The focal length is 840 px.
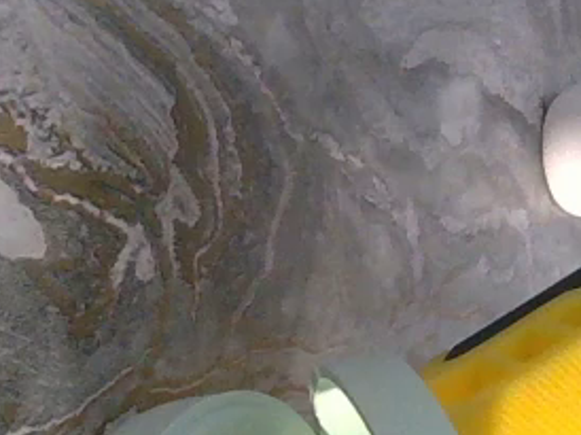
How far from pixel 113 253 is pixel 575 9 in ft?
0.679

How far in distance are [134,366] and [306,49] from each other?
2.63 inches

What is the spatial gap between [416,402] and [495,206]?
135 mm

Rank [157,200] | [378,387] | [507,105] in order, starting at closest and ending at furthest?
[378,387]
[157,200]
[507,105]

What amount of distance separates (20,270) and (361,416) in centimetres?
4.5

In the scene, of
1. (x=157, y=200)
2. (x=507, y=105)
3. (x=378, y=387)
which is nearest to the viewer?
(x=378, y=387)

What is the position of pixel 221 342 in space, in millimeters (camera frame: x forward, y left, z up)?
(127, 11, -19)

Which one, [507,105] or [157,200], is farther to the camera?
[507,105]

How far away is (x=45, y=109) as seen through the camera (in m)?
0.105

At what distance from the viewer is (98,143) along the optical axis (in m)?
0.111

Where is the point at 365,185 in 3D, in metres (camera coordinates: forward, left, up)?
(0.163, -0.015, 0.006)

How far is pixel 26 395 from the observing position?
9.8cm

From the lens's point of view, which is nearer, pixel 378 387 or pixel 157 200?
pixel 378 387

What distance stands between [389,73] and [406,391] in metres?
0.100

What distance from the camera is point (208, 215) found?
126mm

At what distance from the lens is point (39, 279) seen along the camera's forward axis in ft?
0.332

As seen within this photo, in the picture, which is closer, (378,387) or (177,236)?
(378,387)

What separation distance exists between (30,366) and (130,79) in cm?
4.1

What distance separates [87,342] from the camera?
10.6cm

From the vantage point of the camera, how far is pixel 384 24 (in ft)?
0.566

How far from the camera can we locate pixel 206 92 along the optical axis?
12.9 cm

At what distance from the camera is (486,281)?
206mm

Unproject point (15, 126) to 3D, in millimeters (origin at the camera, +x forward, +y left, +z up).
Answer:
(101, 33, 11)
